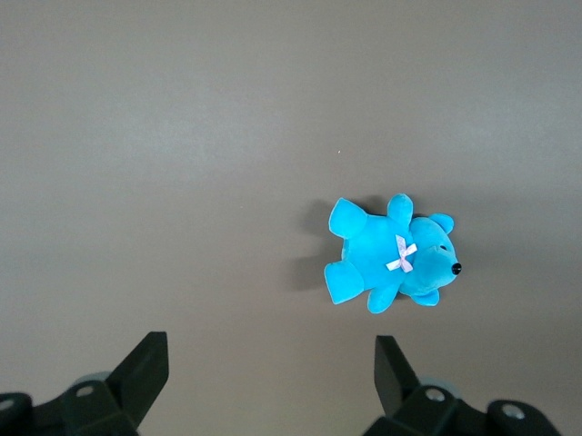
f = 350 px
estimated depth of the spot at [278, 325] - 0.573 meters
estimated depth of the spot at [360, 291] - 0.506 meters
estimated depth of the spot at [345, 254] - 0.523 meters
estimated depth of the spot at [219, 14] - 0.497 meters
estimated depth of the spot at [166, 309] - 0.577 meters
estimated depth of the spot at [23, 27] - 0.513 meters
